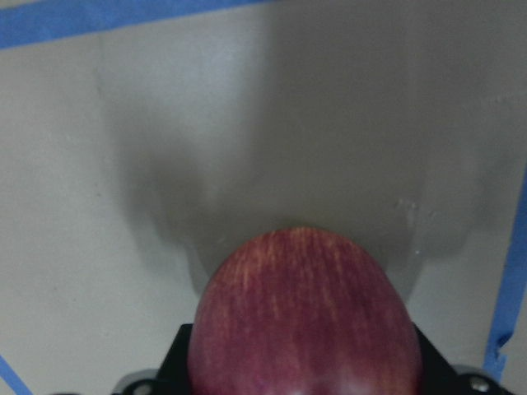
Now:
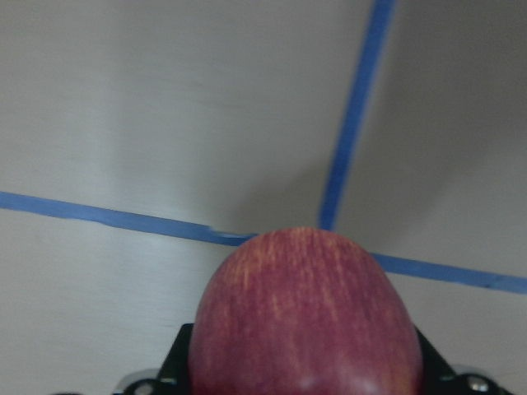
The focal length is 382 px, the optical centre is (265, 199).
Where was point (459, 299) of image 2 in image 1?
out of view
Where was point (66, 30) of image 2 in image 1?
out of view
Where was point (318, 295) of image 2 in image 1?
moved
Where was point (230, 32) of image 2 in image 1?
out of view
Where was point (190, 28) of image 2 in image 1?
out of view
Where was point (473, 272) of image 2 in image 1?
out of view
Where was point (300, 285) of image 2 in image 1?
moved
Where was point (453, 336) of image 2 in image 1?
out of view
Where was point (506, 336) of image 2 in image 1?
out of view
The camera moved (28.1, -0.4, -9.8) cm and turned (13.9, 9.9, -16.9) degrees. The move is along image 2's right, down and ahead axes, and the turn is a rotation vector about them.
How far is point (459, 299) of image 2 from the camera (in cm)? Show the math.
In image 1: out of view, so can't triangulate
Estimated depth ~ 22.1 cm
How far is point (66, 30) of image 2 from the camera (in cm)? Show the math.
In image 1: out of view, so can't triangulate
Estimated depth ~ 18.4 cm
